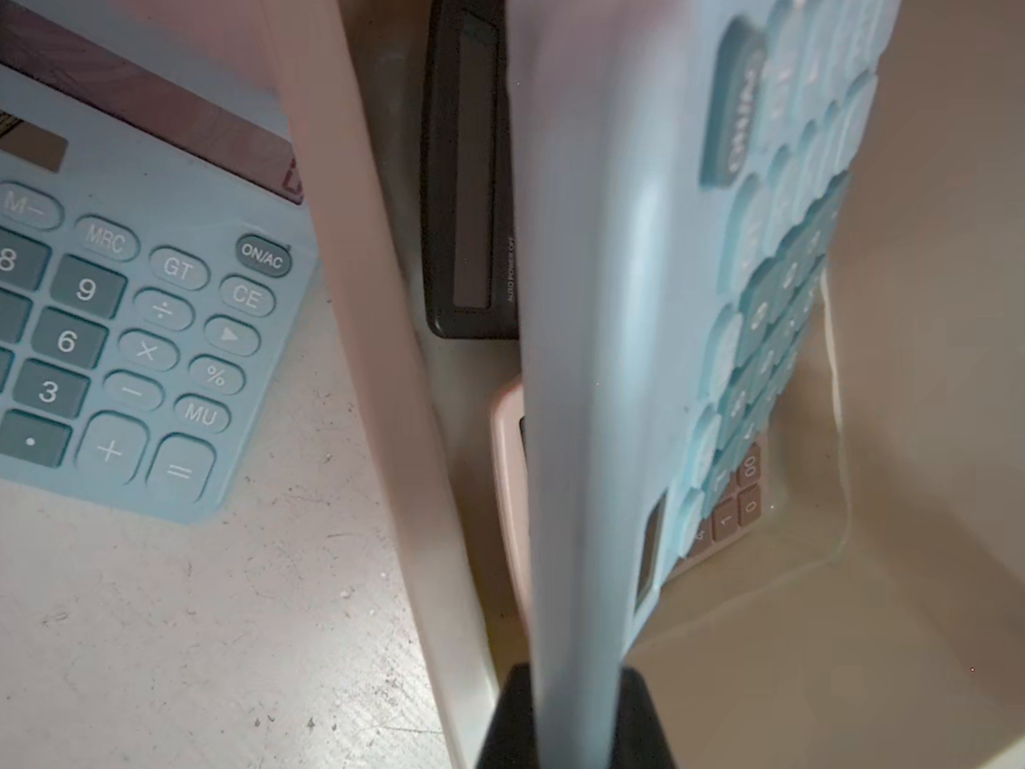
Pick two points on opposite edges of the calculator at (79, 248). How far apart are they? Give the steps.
Physical span ≈ 14.4 cm
Opposite edges: (12, 479), (146, 24)
Span in the image = √((146 − 12)² + (479 − 24)²) = 474 px
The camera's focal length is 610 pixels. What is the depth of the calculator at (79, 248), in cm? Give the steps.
Distance = focal length × physical span / span in the image = 610 × 14.4 / 474 = 18.5 cm
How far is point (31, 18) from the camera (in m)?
0.171
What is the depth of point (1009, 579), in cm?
22.8
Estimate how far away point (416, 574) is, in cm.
13.0
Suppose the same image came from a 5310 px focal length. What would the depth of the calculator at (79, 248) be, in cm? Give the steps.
Distance = focal length × physical span / span in the image = 5310 × 14.4 / 474 = 161.3 cm
